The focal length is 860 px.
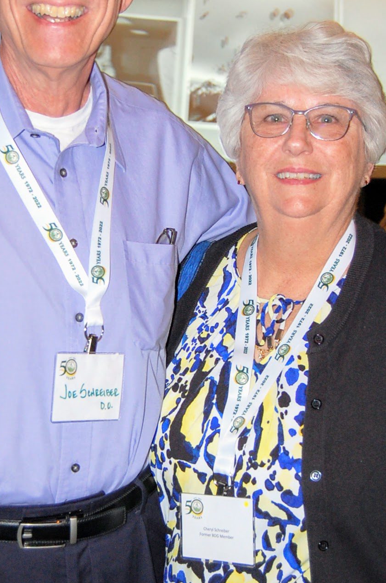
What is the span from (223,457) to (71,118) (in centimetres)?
67

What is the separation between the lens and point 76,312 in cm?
145

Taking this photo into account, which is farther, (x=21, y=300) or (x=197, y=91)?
(x=197, y=91)

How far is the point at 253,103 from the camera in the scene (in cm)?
160

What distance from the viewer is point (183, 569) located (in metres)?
1.51

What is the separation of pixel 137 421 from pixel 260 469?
0.23m

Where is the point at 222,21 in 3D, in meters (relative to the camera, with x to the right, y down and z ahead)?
(0.24, -2.25, 7.25)

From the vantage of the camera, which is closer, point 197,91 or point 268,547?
point 268,547

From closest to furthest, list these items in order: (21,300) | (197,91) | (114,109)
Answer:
(21,300), (114,109), (197,91)

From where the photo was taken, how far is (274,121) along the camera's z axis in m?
1.57

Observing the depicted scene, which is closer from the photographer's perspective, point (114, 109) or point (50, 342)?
point (50, 342)

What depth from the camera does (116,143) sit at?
166 cm

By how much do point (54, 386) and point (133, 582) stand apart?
40 cm

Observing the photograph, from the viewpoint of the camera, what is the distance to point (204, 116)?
7.27 m

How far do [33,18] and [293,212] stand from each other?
57 centimetres

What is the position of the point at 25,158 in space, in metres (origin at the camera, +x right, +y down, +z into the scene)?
(-0.29, -0.23, 1.49)

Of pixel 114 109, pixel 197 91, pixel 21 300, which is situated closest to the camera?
pixel 21 300

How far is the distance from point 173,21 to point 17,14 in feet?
19.9

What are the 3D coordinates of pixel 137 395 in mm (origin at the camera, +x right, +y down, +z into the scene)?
(-98, 183, 1516)

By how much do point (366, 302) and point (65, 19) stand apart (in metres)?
0.71

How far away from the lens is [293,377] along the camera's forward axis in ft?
4.85

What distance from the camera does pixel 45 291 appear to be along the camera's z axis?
1.43 metres

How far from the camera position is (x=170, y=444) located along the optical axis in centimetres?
154
